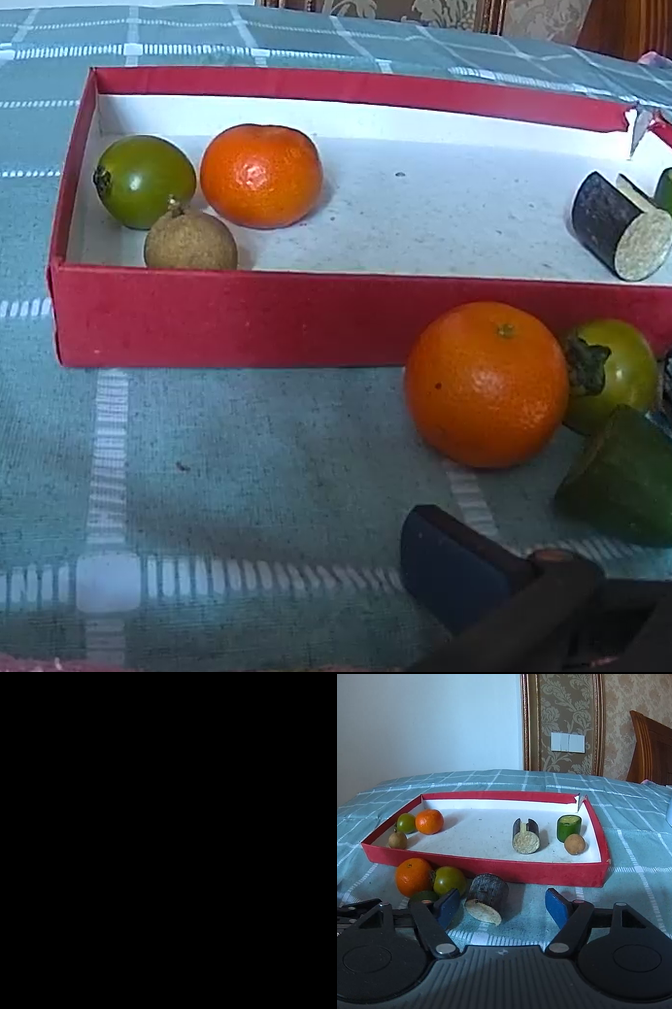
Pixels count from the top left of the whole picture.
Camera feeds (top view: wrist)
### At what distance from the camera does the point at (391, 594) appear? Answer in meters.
0.15 m

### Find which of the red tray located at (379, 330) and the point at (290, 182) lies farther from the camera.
the point at (290, 182)

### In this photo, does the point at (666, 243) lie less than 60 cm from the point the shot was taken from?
yes

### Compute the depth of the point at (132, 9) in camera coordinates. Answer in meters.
0.58 m

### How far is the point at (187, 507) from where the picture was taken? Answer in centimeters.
16 cm

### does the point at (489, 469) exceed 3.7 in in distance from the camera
yes

